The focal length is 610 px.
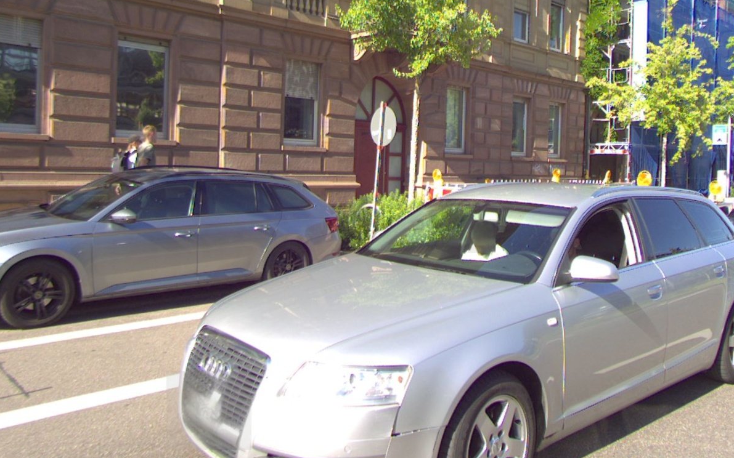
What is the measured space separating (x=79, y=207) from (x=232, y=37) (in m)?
6.84

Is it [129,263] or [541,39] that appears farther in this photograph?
[541,39]

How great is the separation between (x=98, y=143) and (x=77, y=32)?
1927mm

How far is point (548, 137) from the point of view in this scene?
66.9ft

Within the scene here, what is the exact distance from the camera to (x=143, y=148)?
9511 mm

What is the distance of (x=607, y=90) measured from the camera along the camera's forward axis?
18.4m

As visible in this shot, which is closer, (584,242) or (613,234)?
(613,234)

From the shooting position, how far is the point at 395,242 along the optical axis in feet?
14.8

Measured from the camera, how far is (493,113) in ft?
60.0

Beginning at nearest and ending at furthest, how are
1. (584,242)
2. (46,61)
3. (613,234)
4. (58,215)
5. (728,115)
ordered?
(613,234) → (584,242) → (58,215) → (46,61) → (728,115)

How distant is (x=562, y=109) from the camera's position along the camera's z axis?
2137 centimetres

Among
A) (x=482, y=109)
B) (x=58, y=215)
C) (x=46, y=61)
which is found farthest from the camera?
(x=482, y=109)

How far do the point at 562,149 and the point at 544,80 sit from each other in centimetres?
271

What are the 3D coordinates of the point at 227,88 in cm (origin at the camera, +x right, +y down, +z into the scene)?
(-287, -278, 1241)

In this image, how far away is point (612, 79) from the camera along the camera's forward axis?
18.5 meters

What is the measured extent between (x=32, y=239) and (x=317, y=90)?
364 inches

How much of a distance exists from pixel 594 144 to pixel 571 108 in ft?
6.04

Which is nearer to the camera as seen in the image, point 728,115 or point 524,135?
point 524,135

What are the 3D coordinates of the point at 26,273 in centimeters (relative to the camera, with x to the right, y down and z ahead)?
(-320, 39, 581)

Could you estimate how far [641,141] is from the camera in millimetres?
21633

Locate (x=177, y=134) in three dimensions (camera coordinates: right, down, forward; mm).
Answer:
(-3751, -1806, 11970)

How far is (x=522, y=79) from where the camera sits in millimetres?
19175

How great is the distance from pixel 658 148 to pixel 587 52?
14.4ft
